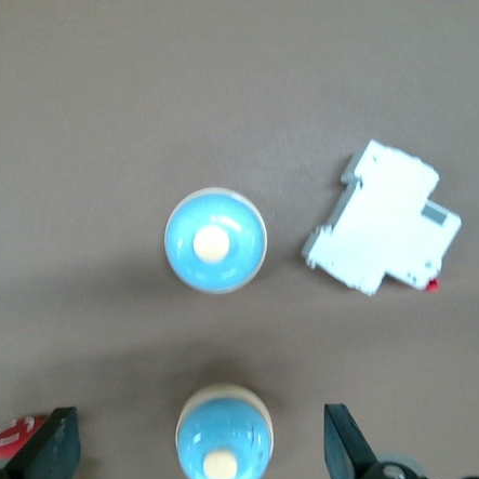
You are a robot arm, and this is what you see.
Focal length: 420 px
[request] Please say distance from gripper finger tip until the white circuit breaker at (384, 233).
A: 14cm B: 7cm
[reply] A: 14cm
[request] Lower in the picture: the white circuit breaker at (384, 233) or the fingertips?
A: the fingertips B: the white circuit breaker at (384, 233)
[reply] A: the fingertips
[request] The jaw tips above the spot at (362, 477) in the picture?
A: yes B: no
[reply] A: yes
